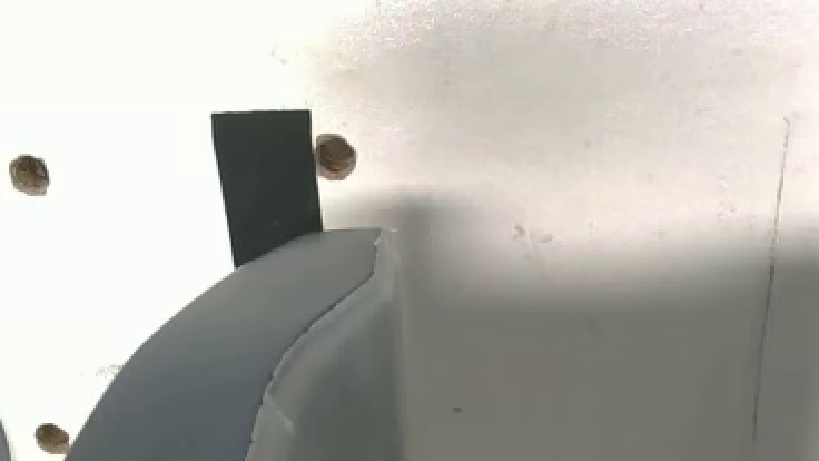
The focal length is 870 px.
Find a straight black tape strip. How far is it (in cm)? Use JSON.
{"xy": [263, 183], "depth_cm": 17.7}
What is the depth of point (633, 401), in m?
0.193
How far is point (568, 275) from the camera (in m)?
0.181
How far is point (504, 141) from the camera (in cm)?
17.0
